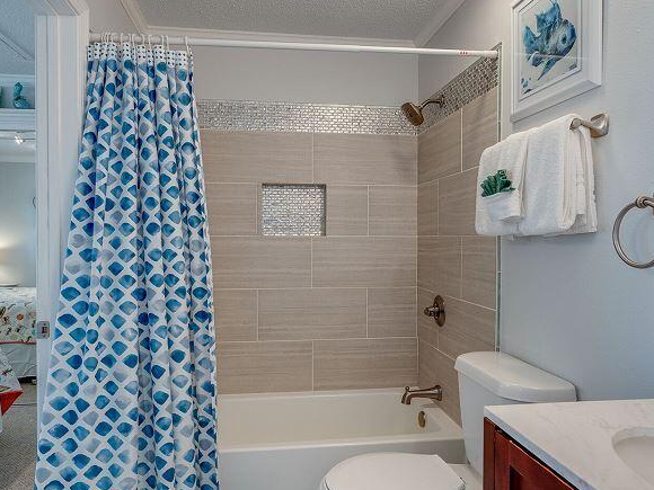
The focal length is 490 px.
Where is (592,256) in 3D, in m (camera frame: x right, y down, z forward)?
(0.77, 0.03, 1.44)

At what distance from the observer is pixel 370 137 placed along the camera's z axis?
9.52 feet

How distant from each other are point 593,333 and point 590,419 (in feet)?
1.89

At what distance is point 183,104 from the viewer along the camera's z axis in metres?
1.76

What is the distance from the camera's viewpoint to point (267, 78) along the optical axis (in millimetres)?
2839

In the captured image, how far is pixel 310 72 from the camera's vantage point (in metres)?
2.87

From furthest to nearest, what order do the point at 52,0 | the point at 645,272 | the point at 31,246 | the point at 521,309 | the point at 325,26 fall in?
the point at 31,246, the point at 325,26, the point at 521,309, the point at 52,0, the point at 645,272

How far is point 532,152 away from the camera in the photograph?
5.07ft

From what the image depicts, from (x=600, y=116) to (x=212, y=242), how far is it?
79.4 inches

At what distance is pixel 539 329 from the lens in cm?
173

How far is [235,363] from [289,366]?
12.3 inches

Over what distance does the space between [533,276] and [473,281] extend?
46 cm

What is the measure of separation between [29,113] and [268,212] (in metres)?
1.93

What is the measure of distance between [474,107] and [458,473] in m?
1.54

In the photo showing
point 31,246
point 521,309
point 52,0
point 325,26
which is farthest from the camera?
point 31,246

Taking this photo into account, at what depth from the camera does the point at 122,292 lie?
160 cm

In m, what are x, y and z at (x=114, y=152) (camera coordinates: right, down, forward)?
(-0.72, -0.31, 1.66)

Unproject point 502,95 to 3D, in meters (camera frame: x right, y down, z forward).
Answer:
(0.71, -0.60, 2.00)

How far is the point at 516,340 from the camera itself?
1.88 meters

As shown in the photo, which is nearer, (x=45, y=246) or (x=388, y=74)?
(x=45, y=246)

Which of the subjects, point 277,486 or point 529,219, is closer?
point 529,219

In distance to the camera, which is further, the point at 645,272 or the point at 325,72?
the point at 325,72

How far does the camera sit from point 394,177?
2923 millimetres
